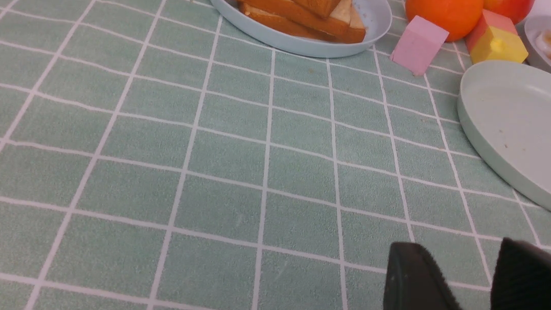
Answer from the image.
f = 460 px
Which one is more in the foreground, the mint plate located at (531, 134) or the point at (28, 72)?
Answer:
The point at (28, 72)
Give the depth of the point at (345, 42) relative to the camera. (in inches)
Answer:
16.4 inches
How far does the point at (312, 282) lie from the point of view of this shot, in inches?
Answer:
9.7 inches
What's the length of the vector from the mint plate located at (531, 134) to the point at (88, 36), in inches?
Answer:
14.5 inches
